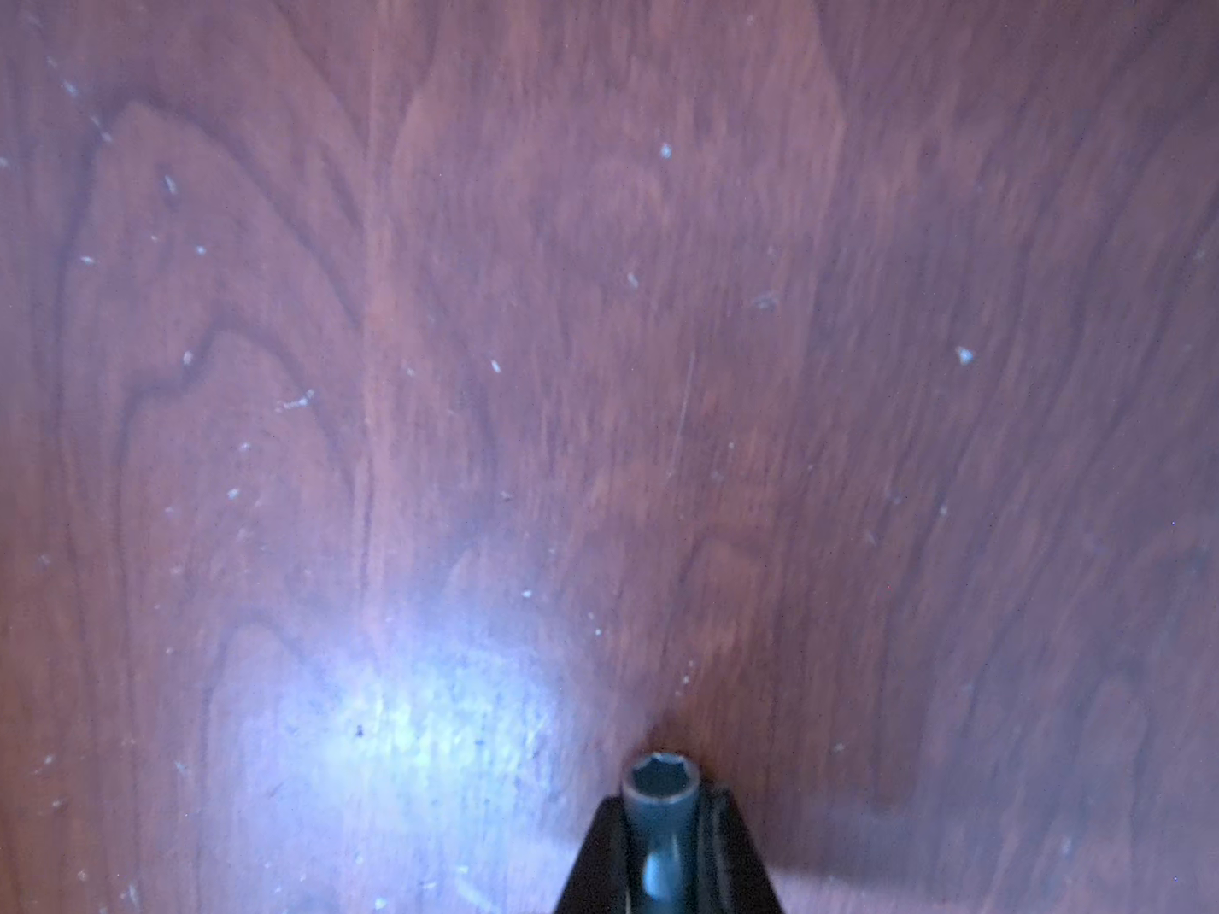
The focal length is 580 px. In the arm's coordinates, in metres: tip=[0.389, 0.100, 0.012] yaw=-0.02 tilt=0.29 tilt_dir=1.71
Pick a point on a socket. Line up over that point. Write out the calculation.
Socket: at (659, 853)
Where the gripper would land: (680, 833)
Error right in the picture ~ -0.002 m
Error up in the picture ~ 0.005 m (as if seen from straight overhead; perspective puts the point's pixel below the landing spot)
Picture right, in the arm's axes = (cos(yaw), sin(yaw)) = (cos(-0.02), sin(-0.02)) = (1.000, -0.020)
Picture up, in the arm's axes = (-sin(yaw), cos(yaw)) = (0.020, 1.000)
Move = error right * picture right + error up * picture up = -0.002 * (1.000, -0.020) + 0.005 * (0.020, 1.000) = (-0.002, 0.005) m
Target = tip + move = (0.389, 0.100) + (-0.002, 0.005) = (0.387, 0.105) m
Length of the move = sqrt((-0.002)**2 + 0.005**2) = 0.005 m
Lined up before moving (within 0.02 m)? 0.005 < 0.02, so yes
